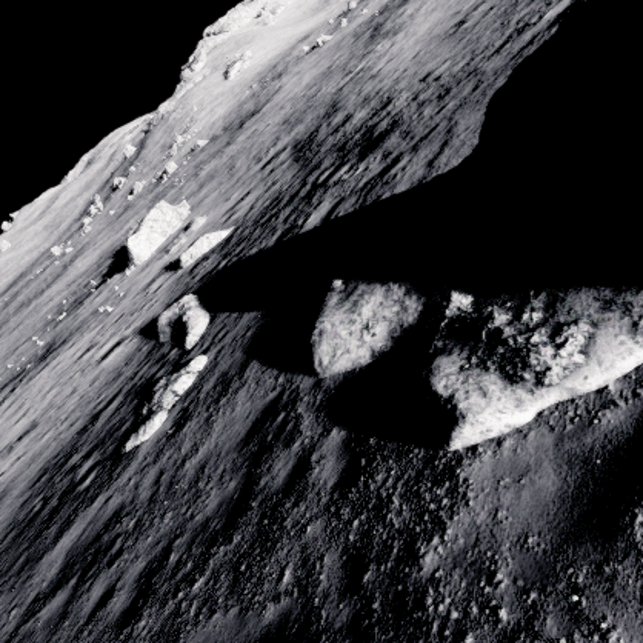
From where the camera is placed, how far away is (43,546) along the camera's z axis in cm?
1100

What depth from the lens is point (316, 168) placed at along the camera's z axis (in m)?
22.3

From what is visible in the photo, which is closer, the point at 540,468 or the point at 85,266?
the point at 540,468

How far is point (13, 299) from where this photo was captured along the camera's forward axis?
210ft

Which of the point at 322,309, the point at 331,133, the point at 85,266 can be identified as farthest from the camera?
the point at 85,266

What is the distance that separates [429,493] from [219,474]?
4.34 metres

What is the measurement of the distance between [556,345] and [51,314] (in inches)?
1552

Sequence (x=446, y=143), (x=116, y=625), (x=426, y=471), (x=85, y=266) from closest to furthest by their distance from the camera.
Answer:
(x=426, y=471) < (x=116, y=625) < (x=446, y=143) < (x=85, y=266)

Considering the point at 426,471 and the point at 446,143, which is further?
the point at 446,143

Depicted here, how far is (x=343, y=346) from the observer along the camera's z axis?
8.82 meters

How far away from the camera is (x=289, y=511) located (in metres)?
6.97

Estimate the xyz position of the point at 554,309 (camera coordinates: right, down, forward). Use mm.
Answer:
(2726, -188, 6289)

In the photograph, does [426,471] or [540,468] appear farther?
[426,471]

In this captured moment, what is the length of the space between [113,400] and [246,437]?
854 cm

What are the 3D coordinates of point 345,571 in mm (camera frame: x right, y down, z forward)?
(204, 2642, 5713)

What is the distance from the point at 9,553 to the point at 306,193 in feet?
50.4

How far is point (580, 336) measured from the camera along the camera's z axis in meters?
5.76

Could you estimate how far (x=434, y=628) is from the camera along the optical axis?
15.4 feet

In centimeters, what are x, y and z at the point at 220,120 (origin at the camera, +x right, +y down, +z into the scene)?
(-1641, -3257, 7495)

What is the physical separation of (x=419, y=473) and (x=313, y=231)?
1070 cm

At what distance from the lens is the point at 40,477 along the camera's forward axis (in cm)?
1448

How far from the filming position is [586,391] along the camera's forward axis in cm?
543

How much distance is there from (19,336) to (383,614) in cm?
4178
